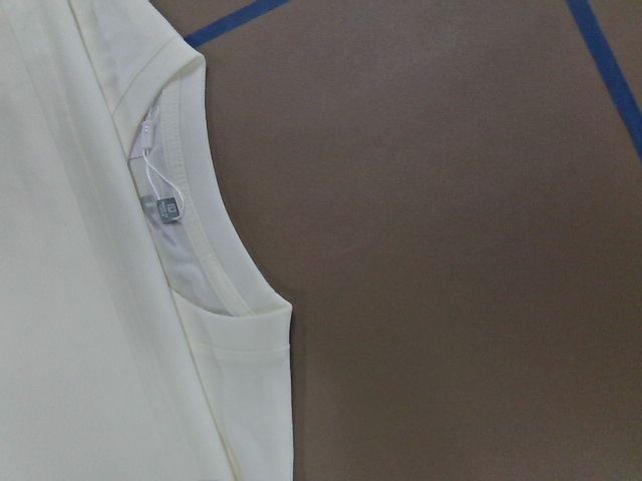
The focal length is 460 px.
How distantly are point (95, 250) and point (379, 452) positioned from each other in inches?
8.10

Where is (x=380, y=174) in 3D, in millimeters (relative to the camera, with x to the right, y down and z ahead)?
(33, -36, 262)

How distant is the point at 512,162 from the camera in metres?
0.25

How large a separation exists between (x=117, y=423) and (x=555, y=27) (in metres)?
0.34

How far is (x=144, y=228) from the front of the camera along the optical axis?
0.28 metres

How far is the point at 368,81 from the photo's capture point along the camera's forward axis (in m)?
0.27

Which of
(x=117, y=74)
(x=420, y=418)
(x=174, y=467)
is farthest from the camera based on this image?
(x=117, y=74)

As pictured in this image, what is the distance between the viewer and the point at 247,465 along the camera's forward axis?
0.853 feet

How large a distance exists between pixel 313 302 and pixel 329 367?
1.47 inches

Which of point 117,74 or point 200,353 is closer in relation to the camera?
point 200,353

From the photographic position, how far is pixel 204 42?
28.4cm

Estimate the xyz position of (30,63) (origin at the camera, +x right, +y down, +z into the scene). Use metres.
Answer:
(-0.192, -0.116, 0.304)

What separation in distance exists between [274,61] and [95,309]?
0.19m

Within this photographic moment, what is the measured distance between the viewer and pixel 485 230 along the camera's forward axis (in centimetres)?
25.0

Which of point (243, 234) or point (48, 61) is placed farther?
point (48, 61)

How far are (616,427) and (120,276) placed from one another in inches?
11.20

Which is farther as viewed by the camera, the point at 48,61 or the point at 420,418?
the point at 48,61

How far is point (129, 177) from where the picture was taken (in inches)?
11.27

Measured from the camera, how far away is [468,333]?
24.8cm

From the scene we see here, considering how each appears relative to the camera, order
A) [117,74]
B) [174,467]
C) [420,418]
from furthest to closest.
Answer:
[117,74] > [174,467] > [420,418]

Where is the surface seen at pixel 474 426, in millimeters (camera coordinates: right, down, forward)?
(80, 99, 244)

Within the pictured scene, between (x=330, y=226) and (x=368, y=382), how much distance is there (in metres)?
0.09

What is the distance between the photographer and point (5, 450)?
0.952 feet
